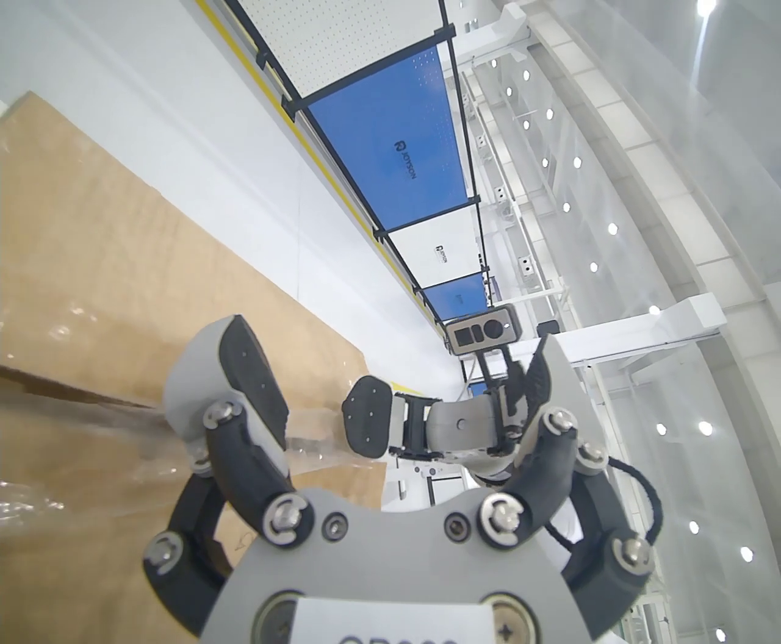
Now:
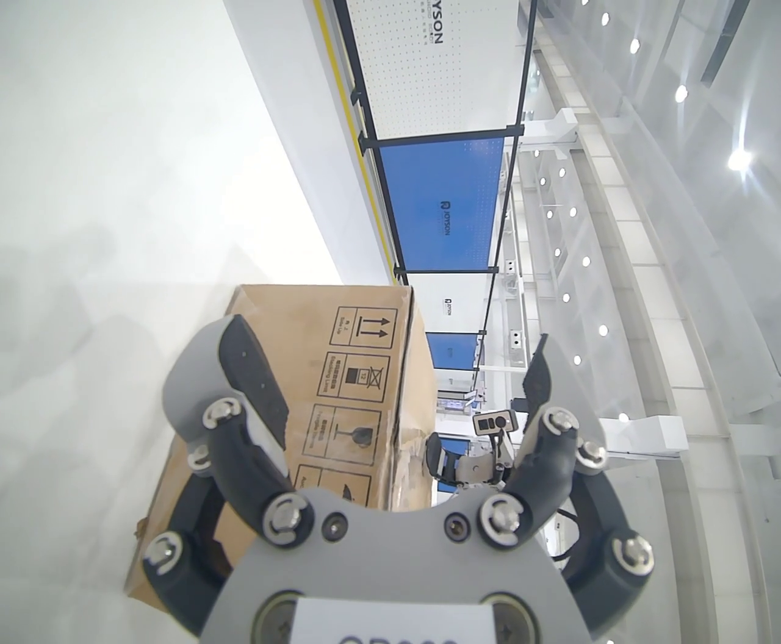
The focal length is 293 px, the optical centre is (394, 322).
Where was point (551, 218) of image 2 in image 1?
[528, 128]
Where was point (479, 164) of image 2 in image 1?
[425, 90]
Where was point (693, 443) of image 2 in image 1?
[730, 314]
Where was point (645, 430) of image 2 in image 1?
[678, 316]
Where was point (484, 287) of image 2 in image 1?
[472, 222]
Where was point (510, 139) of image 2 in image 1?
[444, 45]
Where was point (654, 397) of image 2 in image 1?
[680, 281]
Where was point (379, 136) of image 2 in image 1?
[303, 94]
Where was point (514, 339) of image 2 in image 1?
[524, 266]
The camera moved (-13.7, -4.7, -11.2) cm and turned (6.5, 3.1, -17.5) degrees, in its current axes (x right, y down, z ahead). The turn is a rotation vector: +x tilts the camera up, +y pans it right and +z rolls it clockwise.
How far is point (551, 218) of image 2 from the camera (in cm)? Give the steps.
Same point in image 1: (528, 128)
Lens distortion: too large to triangulate
Depth by eye ≈ 743.1 cm
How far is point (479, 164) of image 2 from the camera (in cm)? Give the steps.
Same point in image 1: (425, 90)
Lens distortion: too large to triangulate
Depth by eye ≈ 219.0 cm
